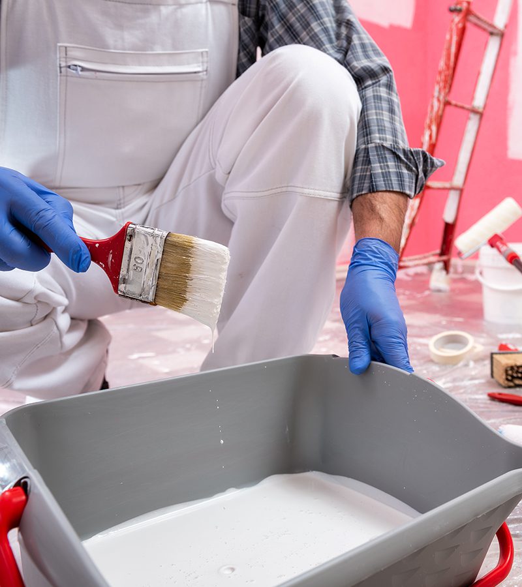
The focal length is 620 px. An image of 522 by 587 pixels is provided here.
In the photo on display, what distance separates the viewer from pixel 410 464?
693 mm

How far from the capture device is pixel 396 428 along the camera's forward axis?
703mm

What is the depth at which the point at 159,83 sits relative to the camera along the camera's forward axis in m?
0.91

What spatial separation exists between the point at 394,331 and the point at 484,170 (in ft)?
6.56

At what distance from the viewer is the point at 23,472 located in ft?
1.49

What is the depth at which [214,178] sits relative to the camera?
91cm

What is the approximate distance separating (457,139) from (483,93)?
0.36 meters

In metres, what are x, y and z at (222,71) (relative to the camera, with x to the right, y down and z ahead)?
(-0.06, -0.35, 0.98)

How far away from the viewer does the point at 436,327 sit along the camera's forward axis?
168 centimetres

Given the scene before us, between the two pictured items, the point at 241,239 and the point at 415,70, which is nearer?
the point at 241,239

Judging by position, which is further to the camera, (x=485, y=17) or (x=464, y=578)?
(x=485, y=17)

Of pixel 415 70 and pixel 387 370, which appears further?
pixel 415 70

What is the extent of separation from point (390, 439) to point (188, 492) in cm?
24

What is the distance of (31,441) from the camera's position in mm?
593

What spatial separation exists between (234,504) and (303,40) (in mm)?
704

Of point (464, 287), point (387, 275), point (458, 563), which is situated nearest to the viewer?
point (458, 563)

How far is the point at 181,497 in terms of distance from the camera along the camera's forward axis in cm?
73

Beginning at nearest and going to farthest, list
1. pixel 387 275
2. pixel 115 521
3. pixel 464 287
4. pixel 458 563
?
pixel 458 563 → pixel 115 521 → pixel 387 275 → pixel 464 287

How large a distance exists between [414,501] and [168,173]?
589 millimetres

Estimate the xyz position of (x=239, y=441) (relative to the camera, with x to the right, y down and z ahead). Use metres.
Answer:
(-0.03, 0.18, 0.76)

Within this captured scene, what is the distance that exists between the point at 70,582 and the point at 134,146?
69 centimetres

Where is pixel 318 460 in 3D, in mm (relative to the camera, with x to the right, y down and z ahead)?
(73, 215, 797)

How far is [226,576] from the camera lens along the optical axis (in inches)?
23.4
